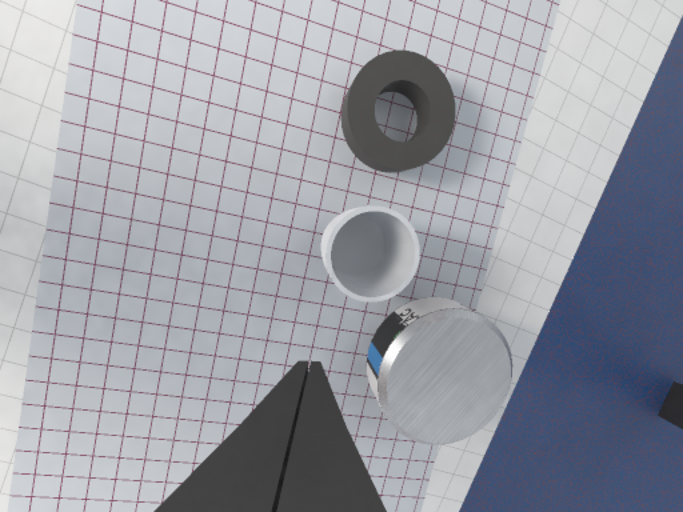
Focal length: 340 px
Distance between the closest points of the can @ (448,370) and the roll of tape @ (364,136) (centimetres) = 8.1
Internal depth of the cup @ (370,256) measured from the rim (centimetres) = 4.3
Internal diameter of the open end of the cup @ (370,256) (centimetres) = 4.2
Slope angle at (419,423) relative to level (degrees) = 0
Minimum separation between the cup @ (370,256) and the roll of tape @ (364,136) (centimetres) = 2.5
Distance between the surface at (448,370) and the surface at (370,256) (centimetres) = 8.0
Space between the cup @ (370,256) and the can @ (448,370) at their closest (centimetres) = 2.6
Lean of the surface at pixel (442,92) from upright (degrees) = 90
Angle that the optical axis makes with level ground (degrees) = 77
